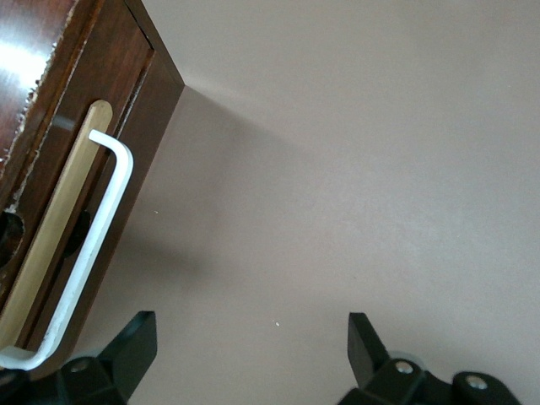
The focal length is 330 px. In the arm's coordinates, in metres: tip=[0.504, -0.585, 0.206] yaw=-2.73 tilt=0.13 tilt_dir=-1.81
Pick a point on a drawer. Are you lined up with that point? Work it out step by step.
Drawer: pixel (80, 169)
Going straight down, the gripper lands at: (249, 262)
Error right in the image ≈ -0.114 m
Error up in the image ≈ 0.090 m
Image right, in the arm's axes = (cos(yaw), sin(yaw)) = (cos(-2.73), sin(-2.73)) = (-0.916, -0.400)
Image up, in the arm's axes = (-sin(yaw), cos(yaw)) = (0.400, -0.916)
Move = error right * image right + error up * image up = -0.114 * (-0.916, -0.400) + 0.090 * (0.400, -0.916) = (0.140, -0.037) m
New position = tip + move = (0.504, -0.585) + (0.140, -0.037) = (0.644, -0.622) m
Distance to move = sqrt(0.140^2 + (-0.037)^2) = 0.145 m
Lined up (within 0.02 m)? 0.145 >= 0.02, so no
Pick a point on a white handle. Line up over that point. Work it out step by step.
White handle: pixel (94, 229)
Going straight down, the gripper lands at: (249, 262)
Error right in the image ≈ -0.102 m
Error up in the image ≈ 0.050 m
Image right, in the arm's axes = (cos(yaw), sin(yaw)) = (cos(-2.73), sin(-2.73)) = (-0.916, -0.400)
Image up, in the arm's axes = (-sin(yaw), cos(yaw)) = (0.400, -0.916)
Move = error right * image right + error up * image up = -0.102 * (-0.916, -0.400) + 0.050 * (0.400, -0.916) = (0.113, -0.005) m
New position = tip + move = (0.504, -0.585) + (0.113, -0.005) = (0.617, -0.590) m
Distance to move = sqrt(0.113^2 + (-0.005)^2) = 0.113 m
Lined up before moving (within 0.02 m)? 0.113 >= 0.02, so no
